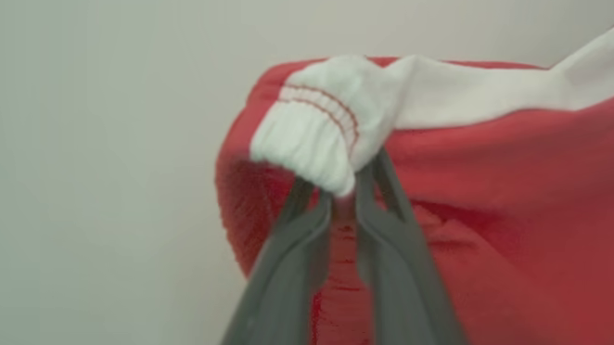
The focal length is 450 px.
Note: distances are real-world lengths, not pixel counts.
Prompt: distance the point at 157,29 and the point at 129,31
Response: 0.6 inches.

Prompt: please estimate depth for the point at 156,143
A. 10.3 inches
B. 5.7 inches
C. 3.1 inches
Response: A

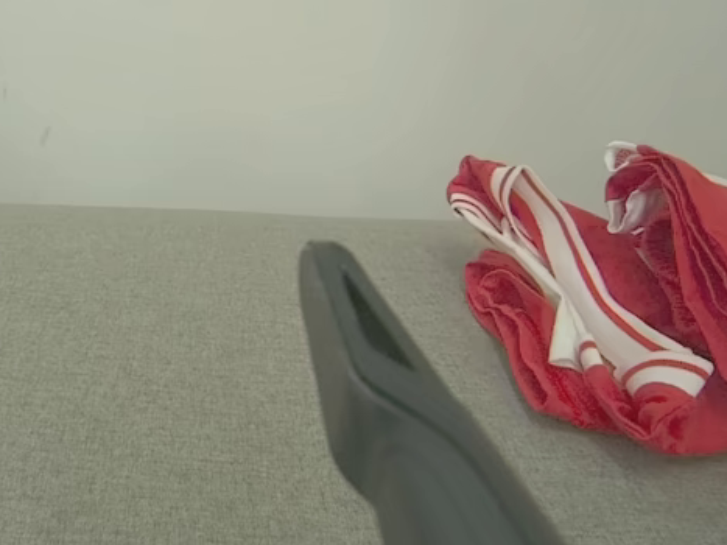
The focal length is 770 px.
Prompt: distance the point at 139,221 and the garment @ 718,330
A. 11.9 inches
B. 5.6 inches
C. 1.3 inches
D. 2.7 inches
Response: A

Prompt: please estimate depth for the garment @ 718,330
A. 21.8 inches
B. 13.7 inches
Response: B

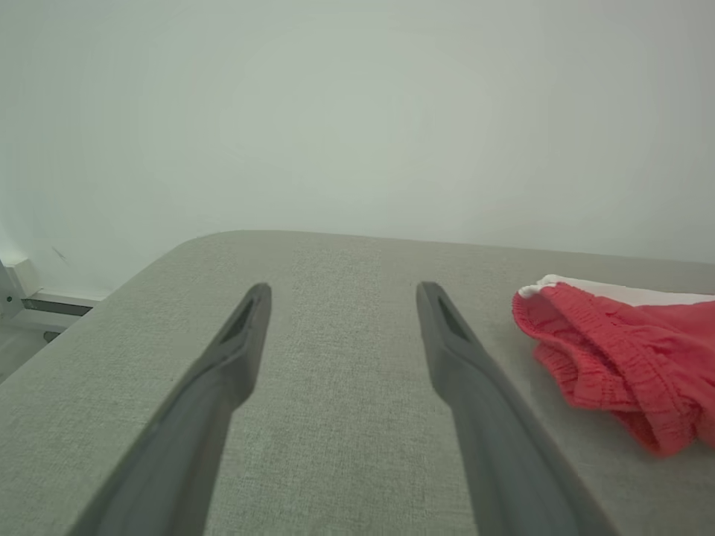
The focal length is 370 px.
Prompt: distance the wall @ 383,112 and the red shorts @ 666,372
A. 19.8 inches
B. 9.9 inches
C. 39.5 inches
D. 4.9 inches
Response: A

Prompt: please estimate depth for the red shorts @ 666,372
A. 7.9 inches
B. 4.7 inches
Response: A

